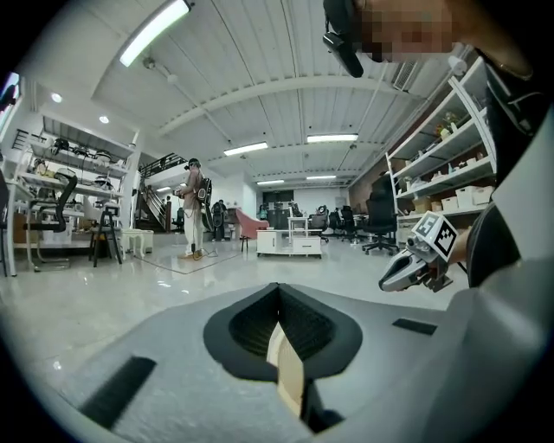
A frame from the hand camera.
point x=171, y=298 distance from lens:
64 cm
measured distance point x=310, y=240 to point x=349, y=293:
113 cm
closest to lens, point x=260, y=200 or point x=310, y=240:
point x=310, y=240
